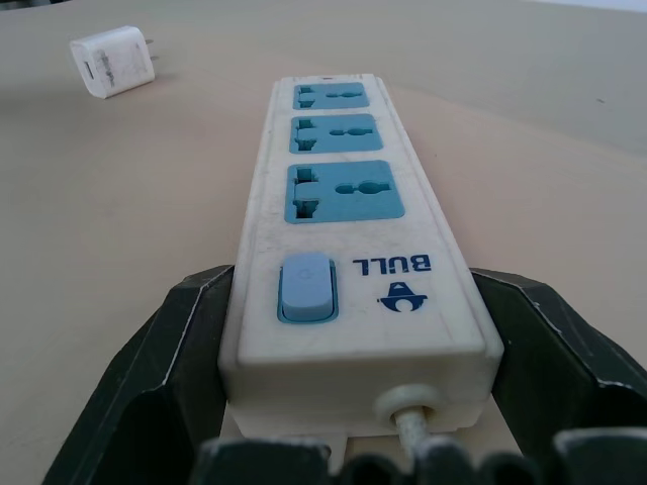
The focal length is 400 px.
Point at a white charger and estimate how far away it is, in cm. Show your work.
Pixel: (114, 63)
Edges: (80, 72), (149, 51)
Apparent span = sqrt((149 - 80)^2 + (72 - 51)^2) = 72 px
Actual span ≈ 5.2 cm
Distance = focal length * actual span / apparent span = 400 * 5.2 / 72 = 28.9 cm
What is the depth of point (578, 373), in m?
0.059
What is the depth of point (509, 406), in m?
0.073
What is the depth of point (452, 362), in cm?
7.2
